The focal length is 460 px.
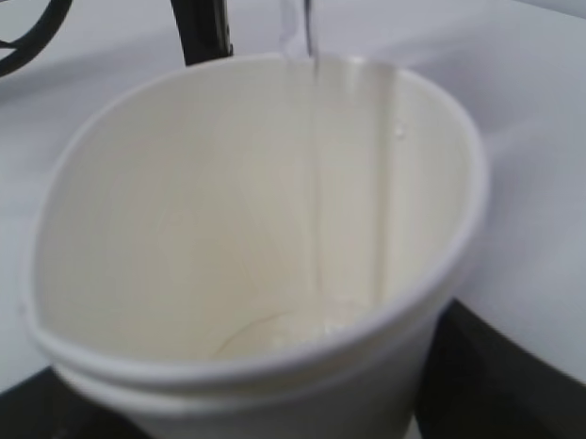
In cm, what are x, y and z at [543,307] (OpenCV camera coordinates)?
(8.8, 3.1, 16.5)

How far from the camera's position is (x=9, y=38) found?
46.7cm

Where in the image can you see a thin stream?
(317, 182)

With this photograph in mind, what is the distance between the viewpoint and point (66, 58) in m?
0.415

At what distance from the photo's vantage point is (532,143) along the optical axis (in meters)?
0.238

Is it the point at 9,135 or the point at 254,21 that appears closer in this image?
the point at 9,135

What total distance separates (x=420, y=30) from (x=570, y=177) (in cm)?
20.4

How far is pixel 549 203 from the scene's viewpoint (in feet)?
0.668

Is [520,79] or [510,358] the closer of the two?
[510,358]

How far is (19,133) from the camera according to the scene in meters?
0.314

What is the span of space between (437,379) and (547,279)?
0.116 metres

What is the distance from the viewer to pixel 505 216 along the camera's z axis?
0.201 metres

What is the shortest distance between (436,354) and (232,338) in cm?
9.5

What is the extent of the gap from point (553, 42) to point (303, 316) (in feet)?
0.943

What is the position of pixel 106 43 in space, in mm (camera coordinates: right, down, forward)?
(-175, -165, 433)

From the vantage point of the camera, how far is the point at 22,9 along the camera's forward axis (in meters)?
0.539

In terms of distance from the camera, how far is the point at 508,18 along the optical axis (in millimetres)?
365

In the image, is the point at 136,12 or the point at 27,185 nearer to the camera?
the point at 27,185
